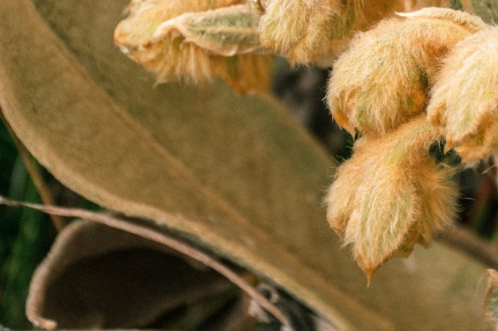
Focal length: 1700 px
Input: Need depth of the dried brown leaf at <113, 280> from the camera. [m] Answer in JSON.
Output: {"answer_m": 0.507}
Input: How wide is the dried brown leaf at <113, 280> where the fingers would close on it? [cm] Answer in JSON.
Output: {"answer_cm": 2.9}
